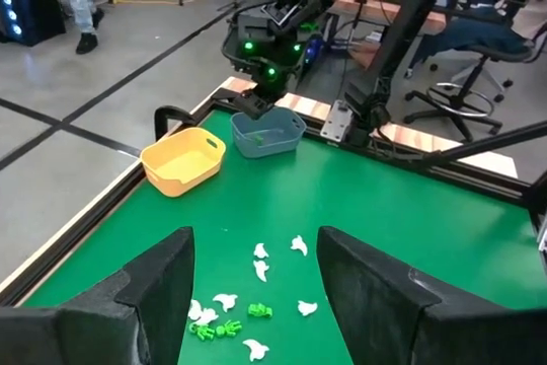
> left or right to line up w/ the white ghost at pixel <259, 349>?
right
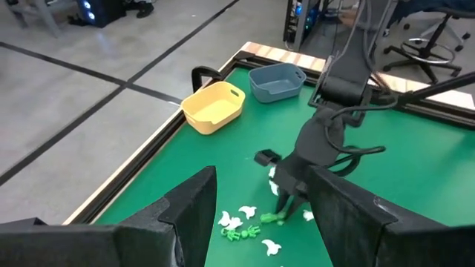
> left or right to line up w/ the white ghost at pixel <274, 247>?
right
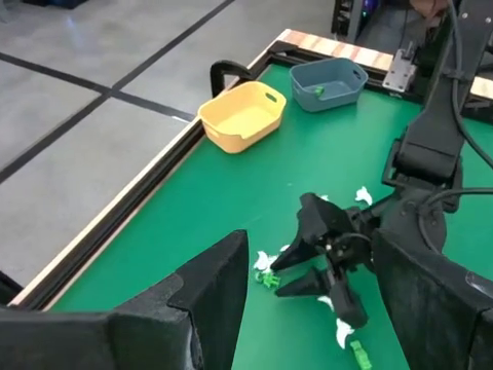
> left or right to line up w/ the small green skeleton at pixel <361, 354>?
right
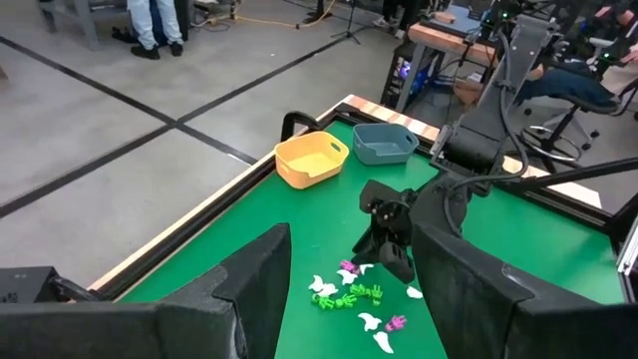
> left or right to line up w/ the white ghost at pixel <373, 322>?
right
